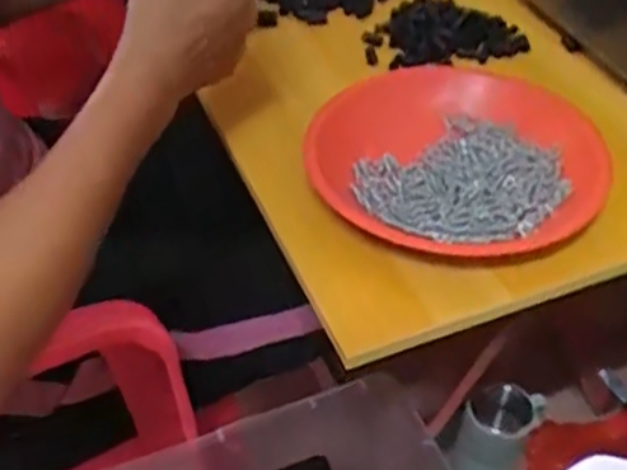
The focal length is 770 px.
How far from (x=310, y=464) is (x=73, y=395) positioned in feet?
0.683

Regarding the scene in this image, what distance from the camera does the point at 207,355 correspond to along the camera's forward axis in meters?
0.581

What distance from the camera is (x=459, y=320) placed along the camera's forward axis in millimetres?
440

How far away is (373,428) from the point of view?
2.591 ft

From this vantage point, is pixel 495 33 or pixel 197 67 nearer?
pixel 197 67

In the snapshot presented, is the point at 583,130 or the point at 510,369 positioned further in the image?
the point at 510,369

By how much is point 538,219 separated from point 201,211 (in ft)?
0.879

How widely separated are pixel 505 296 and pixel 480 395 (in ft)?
1.760

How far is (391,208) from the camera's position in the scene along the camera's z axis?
49.6cm

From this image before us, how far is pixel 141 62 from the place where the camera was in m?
0.431

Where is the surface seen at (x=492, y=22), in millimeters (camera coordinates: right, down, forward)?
(154, -183, 661)

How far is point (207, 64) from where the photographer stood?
0.499 m

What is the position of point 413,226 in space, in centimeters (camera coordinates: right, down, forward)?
(6.3, -0.5, 48.1)

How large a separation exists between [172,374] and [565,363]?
0.578m

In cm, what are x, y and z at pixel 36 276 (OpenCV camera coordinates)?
(-14.3, 2.1, 39.3)

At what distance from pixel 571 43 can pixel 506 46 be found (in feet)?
0.183

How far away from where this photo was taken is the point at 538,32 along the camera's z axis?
2.188 feet

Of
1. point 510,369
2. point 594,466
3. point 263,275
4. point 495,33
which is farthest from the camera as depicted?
point 510,369

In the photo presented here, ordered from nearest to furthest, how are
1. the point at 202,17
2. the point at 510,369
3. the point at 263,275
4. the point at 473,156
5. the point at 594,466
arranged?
1. the point at 594,466
2. the point at 202,17
3. the point at 473,156
4. the point at 263,275
5. the point at 510,369

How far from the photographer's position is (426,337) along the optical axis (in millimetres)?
438

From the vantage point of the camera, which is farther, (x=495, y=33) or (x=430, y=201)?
(x=495, y=33)

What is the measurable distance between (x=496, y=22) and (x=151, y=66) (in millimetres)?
346

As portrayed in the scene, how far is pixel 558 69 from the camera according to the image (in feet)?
2.096
